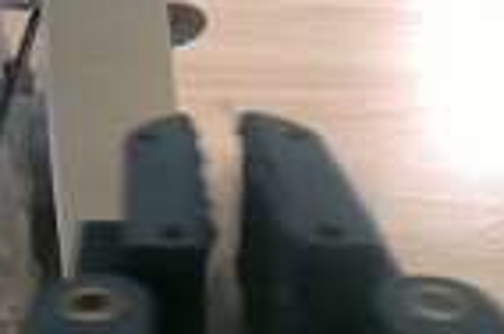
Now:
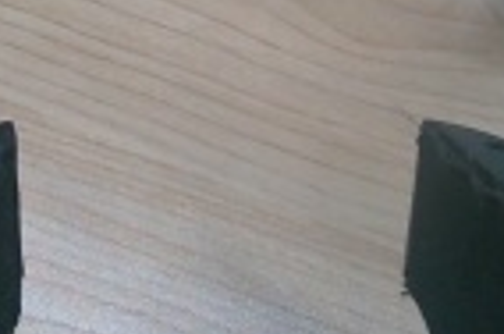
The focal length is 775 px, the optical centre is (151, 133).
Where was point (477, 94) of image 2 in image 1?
out of view
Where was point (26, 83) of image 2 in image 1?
out of view
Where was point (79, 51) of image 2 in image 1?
out of view
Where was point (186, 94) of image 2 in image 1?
out of view
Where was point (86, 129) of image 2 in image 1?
out of view
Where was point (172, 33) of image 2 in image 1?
out of view
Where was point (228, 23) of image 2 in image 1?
out of view
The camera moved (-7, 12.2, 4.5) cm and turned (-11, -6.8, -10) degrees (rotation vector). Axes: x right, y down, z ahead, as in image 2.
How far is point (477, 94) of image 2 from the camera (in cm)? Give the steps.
In image 1: out of view, so can't triangulate
Depth by eye ≈ 15.6 cm
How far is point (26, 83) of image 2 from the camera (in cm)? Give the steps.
In image 1: out of view, so can't triangulate
Depth by eye ≈ 16.7 cm
